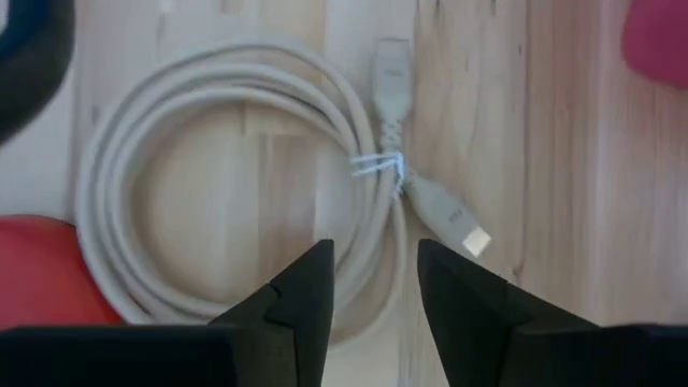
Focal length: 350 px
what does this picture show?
A wrist camera view of a tied-up, off-white USB cable on a wooden surface, with black gripper fingers in front and a few colored objects partly in view around it.
Would a 6.7 in advance of the TCP along its approach vector fall short of the beige coil at pixel x=242, y=188? Reply YES or NO.
NO
What direction, left or right, puts the gripper in line with the beige coil at pixel x=242, y=188?
left
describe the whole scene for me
A coiled off-white USB cable, held with a thin light-colored tie, lies on a light wood surface. The black gripper fingers come in from the bottom edge. Parts of a red object, a pink object and a dark blue and black object show at the edges of the view.
